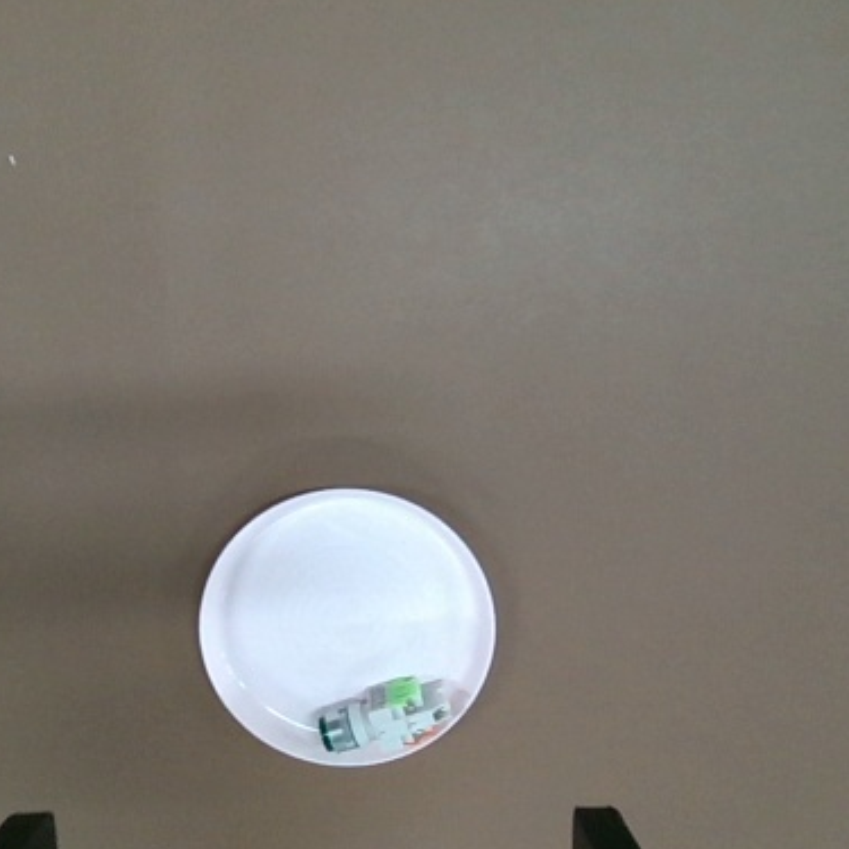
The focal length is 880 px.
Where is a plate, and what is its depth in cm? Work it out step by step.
Pixel: (347, 594)
Opposite edges: (200, 628), (494, 628)
Span in pixels = 494 - 200 = 294 px
Actual span ≈ 18.5 cm
Distance = focal length * actual span / span in pixels = 880 * 18.5 / 294 = 55.4 cm
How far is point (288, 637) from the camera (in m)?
0.562
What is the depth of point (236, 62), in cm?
48.7
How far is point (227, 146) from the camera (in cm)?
49.8
